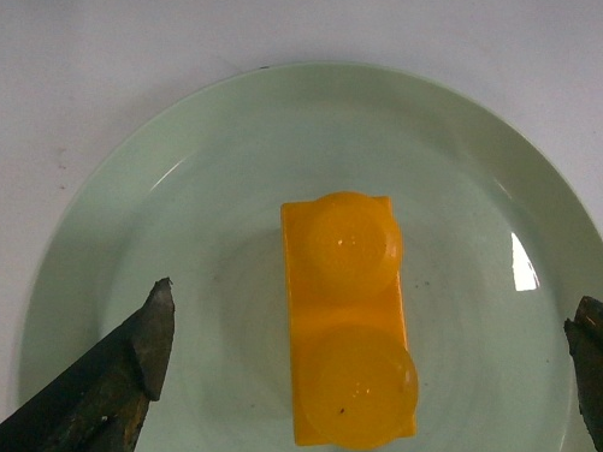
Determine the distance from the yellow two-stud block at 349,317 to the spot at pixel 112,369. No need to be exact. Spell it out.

forty-eight millimetres

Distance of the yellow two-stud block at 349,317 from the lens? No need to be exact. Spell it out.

one hundred four millimetres

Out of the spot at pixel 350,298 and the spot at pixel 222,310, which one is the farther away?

the spot at pixel 222,310

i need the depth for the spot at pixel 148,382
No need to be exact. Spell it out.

ninety-two millimetres

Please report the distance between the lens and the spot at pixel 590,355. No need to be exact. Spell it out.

ninety-four millimetres

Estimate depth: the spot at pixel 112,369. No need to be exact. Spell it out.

eighty millimetres

